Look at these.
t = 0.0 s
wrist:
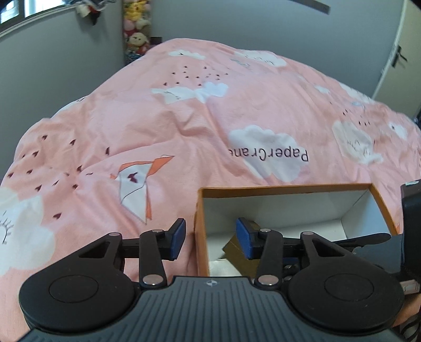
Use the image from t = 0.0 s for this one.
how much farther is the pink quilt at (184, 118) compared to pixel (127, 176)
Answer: About 10.2 cm.
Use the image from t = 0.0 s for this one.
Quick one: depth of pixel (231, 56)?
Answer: About 76.7 cm.
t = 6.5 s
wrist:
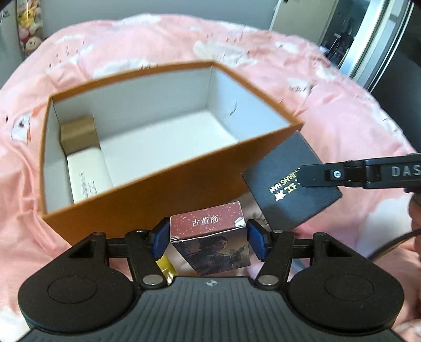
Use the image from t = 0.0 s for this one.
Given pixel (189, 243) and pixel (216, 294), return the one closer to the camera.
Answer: Pixel (216, 294).
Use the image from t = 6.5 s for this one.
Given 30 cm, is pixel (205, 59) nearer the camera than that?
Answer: No.
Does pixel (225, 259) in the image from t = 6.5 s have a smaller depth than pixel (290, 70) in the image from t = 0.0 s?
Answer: Yes.
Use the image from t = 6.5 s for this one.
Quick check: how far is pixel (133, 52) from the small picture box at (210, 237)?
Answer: About 48.0 cm.
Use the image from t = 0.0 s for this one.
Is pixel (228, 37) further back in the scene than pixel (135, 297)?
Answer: Yes.
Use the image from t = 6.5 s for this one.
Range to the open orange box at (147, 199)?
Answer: About 16.5 cm.
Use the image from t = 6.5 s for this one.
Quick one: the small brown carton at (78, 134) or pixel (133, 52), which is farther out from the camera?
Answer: Pixel (133, 52).
